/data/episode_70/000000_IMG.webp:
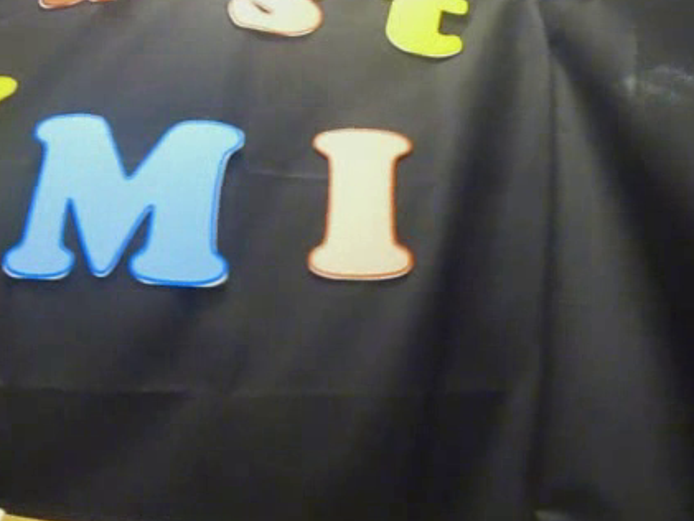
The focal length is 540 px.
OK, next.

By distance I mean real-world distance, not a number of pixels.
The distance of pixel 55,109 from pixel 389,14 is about 67.6 cm.
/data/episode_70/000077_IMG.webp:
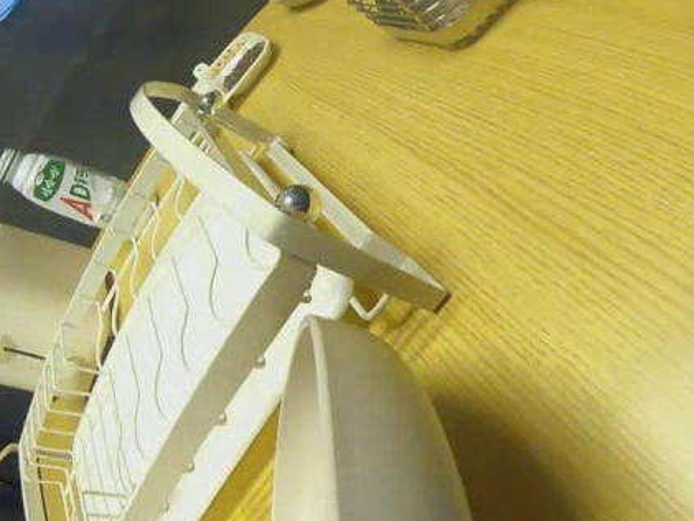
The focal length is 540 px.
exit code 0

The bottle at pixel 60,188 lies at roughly 50.5 cm from the camera.
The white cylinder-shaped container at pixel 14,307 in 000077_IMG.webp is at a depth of 45.4 cm.
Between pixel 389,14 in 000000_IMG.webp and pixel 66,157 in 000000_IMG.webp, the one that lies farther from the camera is pixel 389,14 in 000000_IMG.webp.
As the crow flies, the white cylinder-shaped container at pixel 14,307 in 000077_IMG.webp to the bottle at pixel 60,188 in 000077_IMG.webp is 14.3 cm.
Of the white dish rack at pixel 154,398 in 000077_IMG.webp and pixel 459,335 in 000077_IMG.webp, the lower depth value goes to pixel 459,335 in 000077_IMG.webp.
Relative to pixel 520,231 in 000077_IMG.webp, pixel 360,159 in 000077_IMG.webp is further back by 11.4 cm.
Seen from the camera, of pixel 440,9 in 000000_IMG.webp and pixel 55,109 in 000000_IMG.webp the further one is pixel 440,9 in 000000_IMG.webp.
